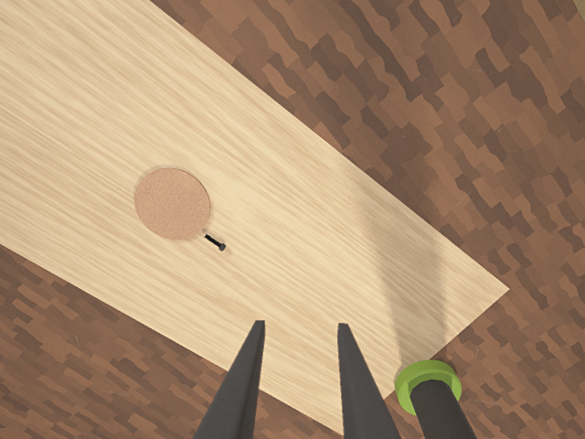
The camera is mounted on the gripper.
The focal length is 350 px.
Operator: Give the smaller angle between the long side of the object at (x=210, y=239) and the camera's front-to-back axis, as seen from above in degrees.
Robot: around 49 degrees
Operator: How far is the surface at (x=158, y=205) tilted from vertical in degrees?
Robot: around 90 degrees
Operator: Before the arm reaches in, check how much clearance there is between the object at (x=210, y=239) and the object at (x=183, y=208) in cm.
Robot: around 0.8 cm
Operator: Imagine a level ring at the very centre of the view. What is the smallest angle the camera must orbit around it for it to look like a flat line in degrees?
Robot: around 69 degrees
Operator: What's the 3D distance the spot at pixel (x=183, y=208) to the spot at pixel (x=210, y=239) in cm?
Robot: around 4.7 cm
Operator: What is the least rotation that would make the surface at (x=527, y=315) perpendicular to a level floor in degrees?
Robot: around 90 degrees
